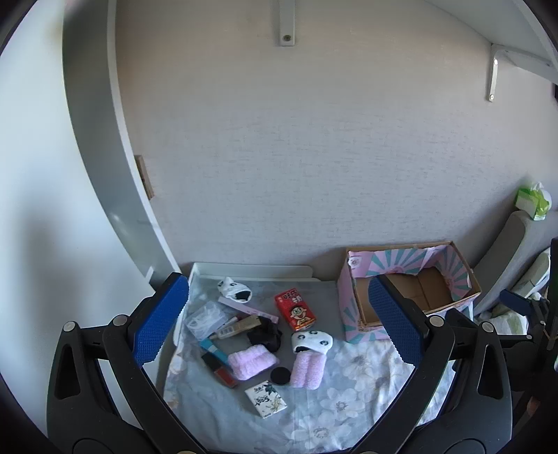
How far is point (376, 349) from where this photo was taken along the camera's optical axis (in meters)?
0.358

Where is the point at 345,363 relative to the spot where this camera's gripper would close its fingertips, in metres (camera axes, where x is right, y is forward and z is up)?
(0.131, 0.214, -0.225)

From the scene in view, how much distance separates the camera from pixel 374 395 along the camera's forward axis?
0.928 ft

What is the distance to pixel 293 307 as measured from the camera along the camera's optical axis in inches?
17.11

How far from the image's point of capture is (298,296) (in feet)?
1.496

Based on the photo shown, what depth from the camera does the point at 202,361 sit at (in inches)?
14.05

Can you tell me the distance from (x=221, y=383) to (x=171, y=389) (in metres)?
0.112

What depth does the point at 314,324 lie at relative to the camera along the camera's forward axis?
1.364ft

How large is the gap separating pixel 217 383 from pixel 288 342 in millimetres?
168

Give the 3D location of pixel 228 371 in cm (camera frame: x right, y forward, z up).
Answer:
(-9.4, 33.7, -26.8)

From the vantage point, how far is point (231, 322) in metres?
0.421

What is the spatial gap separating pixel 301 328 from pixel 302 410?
0.173 m

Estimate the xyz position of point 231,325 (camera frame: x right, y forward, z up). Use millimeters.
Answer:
(-100, 416, -202)

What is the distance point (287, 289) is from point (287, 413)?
28.0 centimetres

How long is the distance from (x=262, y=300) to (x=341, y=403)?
28.6 centimetres

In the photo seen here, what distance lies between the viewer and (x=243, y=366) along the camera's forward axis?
0.333 m

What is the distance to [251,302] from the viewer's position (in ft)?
1.522

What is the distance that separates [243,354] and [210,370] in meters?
0.083

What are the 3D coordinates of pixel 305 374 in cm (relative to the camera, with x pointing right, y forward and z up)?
(4.9, 31.8, -25.6)
